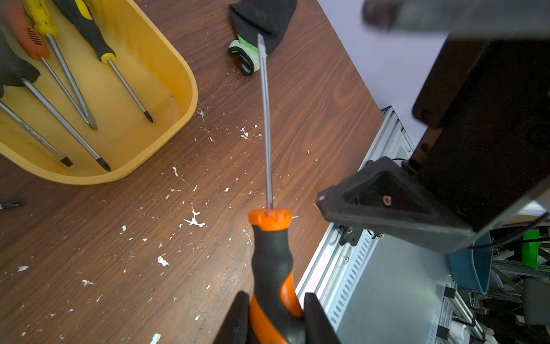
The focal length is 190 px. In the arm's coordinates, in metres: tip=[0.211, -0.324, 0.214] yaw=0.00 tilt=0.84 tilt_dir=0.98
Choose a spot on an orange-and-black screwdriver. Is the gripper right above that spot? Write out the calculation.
Orange-and-black screwdriver: at (278, 323)
Spot straight below the gripper: (275, 295)
Error right in the picture ≈ -0.014 m
Error up in the picture ≈ 0.000 m
Picture right, in the arm's axes = (cos(yaw), sin(yaw)) = (cos(0.00), sin(0.00)) = (1.000, 0.000)
Picture up, in the arm's axes = (-sin(yaw), cos(yaw)) = (0.000, 1.000)
Move = error right × picture right + error up × picture up = -0.014 × (1.000, 0.000) + 0.000 × (0.000, 1.000) = (-0.014, 0.000) m
Target = tip + move = (0.211, -0.324) + (-0.014, 0.000) = (0.197, -0.324) m
Length of the move = √((-0.014)² + 0.000²) = 0.014 m
Lined up (within 0.02 m)? 0.014 < 0.02, so yes
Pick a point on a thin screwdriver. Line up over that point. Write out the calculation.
Thin screwdriver: at (75, 10)
Spot straight below the gripper: (275, 295)
Error right in the picture ≈ -0.145 m
Error up in the picture ≈ 0.241 m
Picture right, in the arm's axes = (cos(yaw), sin(yaw)) = (cos(0.00), sin(0.00)) = (1.000, 0.000)
Picture up, in the arm's axes = (-sin(yaw), cos(yaw)) = (0.000, 1.000)
Move = error right × picture right + error up × picture up = -0.145 × (1.000, 0.000) + 0.241 × (0.000, 1.000) = (-0.145, 0.241) m
Target = tip + move = (0.211, -0.324) + (-0.145, 0.241) = (0.066, -0.083) m
Length of the move = √((-0.145)² + 0.241²) = 0.281 m
Already lined up (within 0.02 m)? 0.281 ≥ 0.02, so no
